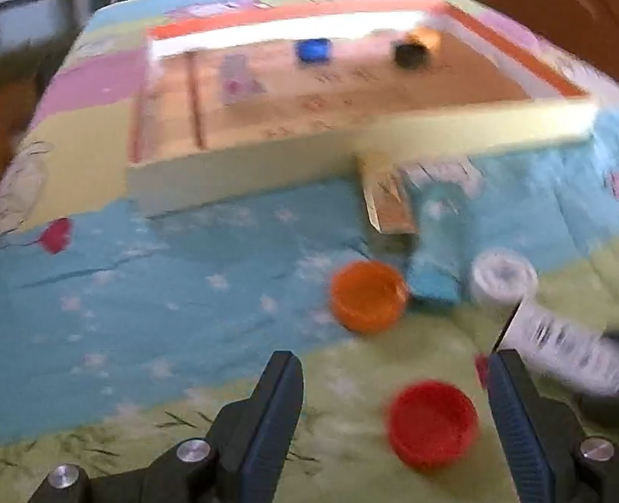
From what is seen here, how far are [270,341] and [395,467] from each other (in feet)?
0.223

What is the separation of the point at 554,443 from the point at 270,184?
192mm

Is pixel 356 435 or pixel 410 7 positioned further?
pixel 410 7

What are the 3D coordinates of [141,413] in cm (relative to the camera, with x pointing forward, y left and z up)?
(15.4, 6.4, -5.9)

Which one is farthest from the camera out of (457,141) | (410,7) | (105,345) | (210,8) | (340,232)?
(210,8)

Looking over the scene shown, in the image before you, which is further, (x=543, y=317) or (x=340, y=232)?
(x=340, y=232)

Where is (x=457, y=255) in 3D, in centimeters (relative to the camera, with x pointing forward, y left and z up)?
(19.6, -6.5, -0.2)

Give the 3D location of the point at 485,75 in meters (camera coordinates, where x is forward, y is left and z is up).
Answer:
(0.338, -0.140, 0.146)

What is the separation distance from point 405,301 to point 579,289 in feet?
0.286

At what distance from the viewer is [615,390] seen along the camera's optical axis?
0.446 feet

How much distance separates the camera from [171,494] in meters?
0.069

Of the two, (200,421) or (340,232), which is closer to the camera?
(200,421)

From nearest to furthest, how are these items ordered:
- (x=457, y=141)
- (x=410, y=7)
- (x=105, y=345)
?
(x=105, y=345) → (x=457, y=141) → (x=410, y=7)

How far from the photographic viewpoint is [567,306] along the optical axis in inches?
7.14

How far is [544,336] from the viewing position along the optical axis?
0.154m

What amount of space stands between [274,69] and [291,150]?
152mm

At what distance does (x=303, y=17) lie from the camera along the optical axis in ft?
1.280

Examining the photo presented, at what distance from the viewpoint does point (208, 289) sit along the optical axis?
0.645 ft

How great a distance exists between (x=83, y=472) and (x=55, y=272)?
0.154 meters

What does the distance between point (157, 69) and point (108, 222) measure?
0.630ft

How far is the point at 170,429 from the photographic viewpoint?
0.493ft

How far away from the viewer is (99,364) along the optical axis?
0.168 metres

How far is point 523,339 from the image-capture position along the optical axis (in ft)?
0.507
